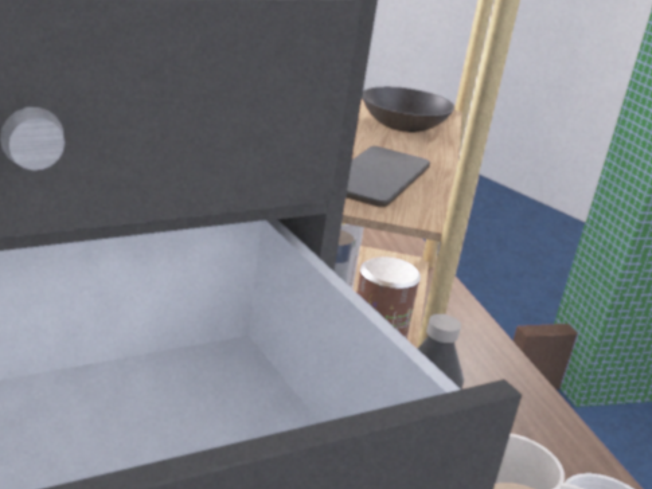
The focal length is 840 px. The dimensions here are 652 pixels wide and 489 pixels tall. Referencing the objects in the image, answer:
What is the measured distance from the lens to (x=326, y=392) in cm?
50.4

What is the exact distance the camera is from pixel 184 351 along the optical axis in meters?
0.562

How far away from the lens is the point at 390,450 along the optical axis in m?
0.346

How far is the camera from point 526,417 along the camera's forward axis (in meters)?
1.028

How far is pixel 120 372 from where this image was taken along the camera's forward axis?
20.87 inches

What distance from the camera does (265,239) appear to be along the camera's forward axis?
55.1cm

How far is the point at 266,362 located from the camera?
56.5 centimetres

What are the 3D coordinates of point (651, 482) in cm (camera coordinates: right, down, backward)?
(88.1, 65.0, -237.5)

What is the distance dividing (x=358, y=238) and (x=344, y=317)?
666 mm

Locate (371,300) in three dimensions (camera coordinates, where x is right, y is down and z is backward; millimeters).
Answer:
(55, 69, -1044)

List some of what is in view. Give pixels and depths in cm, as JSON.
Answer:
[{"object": "phone", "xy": [383, 175], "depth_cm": 94.5}]

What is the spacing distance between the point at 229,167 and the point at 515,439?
524 mm

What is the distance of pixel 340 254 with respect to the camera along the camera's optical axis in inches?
27.18
